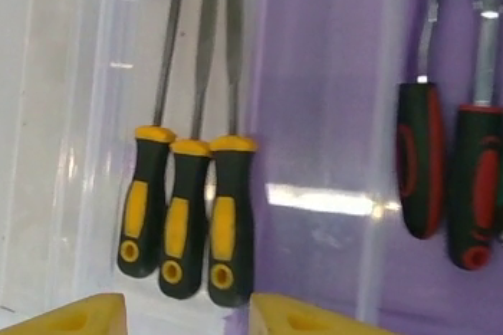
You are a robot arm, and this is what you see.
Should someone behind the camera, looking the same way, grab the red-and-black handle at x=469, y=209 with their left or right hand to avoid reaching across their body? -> right
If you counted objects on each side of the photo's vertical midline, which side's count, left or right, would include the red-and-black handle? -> right
